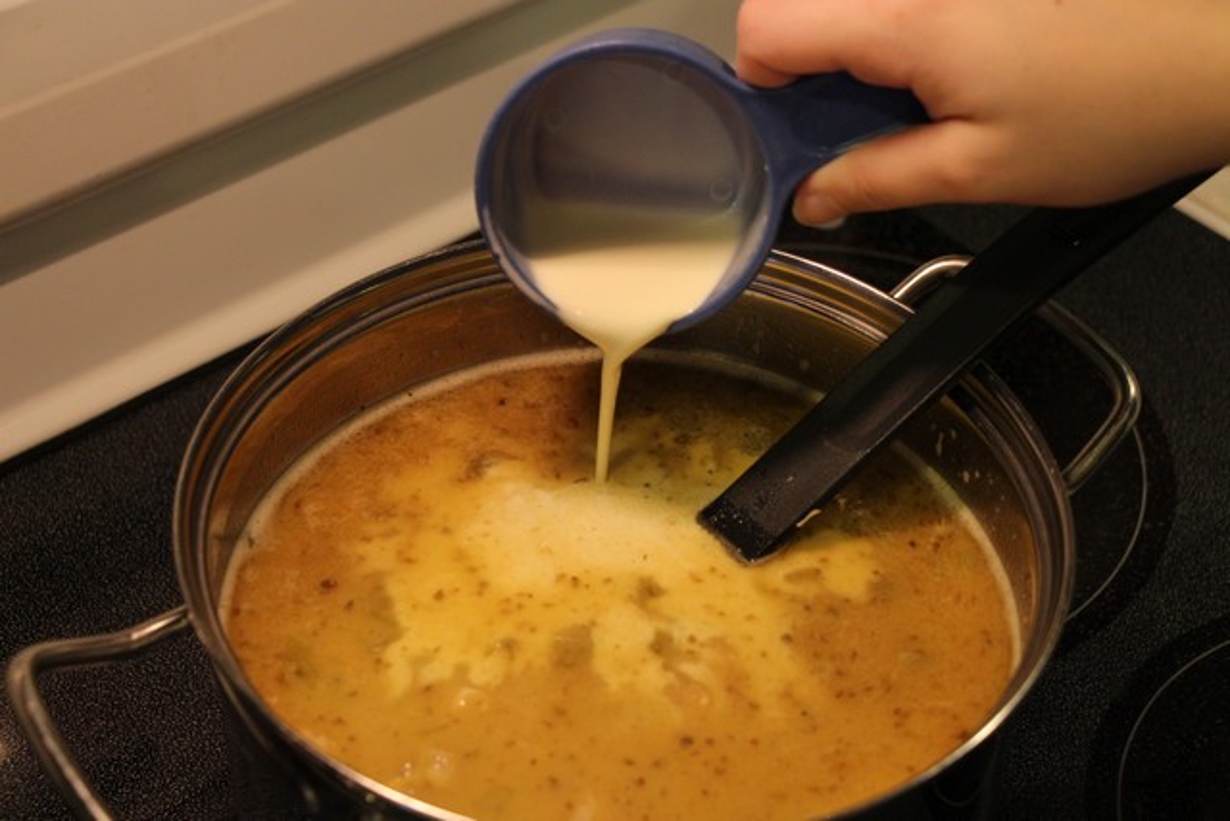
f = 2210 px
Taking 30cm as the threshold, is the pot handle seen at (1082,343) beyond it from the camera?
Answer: Yes.
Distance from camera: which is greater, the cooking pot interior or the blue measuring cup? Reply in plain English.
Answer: The cooking pot interior is further away.
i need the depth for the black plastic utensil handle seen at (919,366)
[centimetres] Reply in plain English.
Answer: The depth is 62cm.
